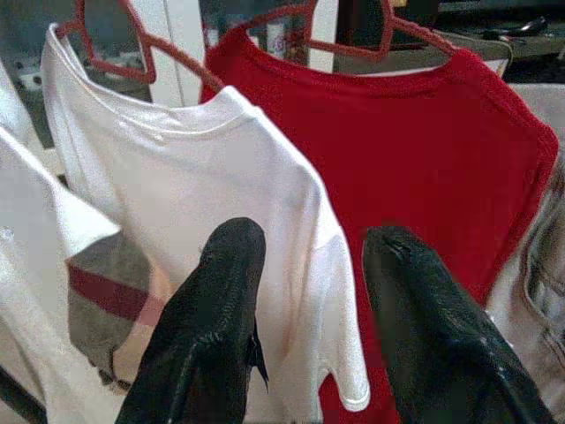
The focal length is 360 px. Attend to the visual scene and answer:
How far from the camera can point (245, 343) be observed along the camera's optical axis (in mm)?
71

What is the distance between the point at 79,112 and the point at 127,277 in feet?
0.597

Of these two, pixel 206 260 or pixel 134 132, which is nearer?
pixel 206 260

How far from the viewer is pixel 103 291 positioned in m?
0.213

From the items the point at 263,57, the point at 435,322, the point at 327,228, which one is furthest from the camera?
the point at 263,57

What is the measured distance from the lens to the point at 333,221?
0.811 feet

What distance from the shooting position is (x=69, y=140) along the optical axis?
0.343 metres

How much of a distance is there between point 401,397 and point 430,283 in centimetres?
2.4

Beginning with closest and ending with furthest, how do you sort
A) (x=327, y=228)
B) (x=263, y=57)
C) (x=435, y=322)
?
(x=435, y=322) < (x=327, y=228) < (x=263, y=57)

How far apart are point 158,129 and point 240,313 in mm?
234

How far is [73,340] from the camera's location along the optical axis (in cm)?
23.5

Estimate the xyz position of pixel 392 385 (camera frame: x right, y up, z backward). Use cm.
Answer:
(2.2, -3.6, -7.5)

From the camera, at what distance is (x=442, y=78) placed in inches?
11.47

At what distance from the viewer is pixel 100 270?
0.209 metres

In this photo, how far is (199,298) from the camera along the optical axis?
0.066 m

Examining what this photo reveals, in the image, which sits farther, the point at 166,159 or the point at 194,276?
the point at 166,159

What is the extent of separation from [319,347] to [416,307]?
0.263 meters

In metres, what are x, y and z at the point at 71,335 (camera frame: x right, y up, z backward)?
(-0.140, -0.079, -0.234)

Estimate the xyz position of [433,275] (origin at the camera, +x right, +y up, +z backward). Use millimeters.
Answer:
(28, -12, -70)

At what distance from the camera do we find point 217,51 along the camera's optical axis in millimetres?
389

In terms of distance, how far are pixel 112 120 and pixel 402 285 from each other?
291 mm
